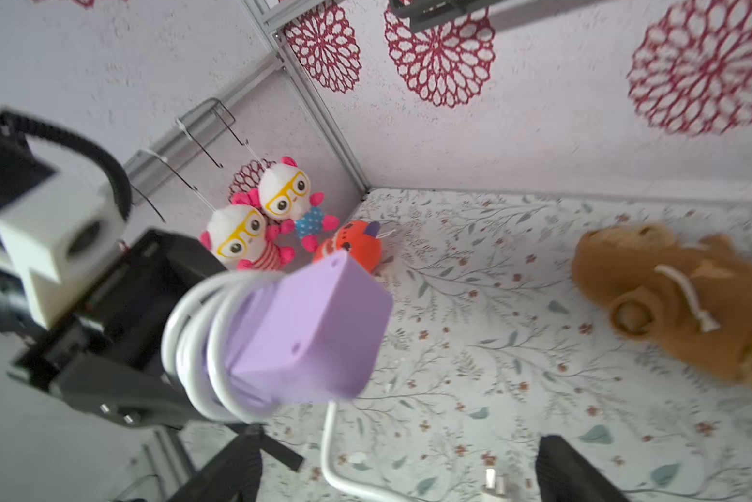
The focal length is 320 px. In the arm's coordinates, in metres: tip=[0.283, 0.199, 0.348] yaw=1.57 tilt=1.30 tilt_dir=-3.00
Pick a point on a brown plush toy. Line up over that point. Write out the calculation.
Brown plush toy: pixel (721, 307)
Where the gripper would land: below the picture
Error right in the picture ≈ 0.208 m
Error up in the picture ≈ 0.161 m
Picture right, in the arm's axes = (cos(yaw), sin(yaw)) = (cos(1.57), sin(1.57)) = (0.001, 1.000)
Picture up, in the arm's axes = (-sin(yaw), cos(yaw)) = (-1.000, 0.001)
Move = error right * picture right + error up * picture up = 0.208 * (0.001, 1.000) + 0.161 * (-1.000, 0.001) = (-0.161, 0.208) m
Goal = tip + move = (0.283, 0.199) + (-0.161, 0.208) = (0.122, 0.407) m
Length of the move = sqrt((-0.161)^2 + 0.208^2) = 0.263 m
Lined up before the move (within 0.02 m)? 0.263 >= 0.02, so no
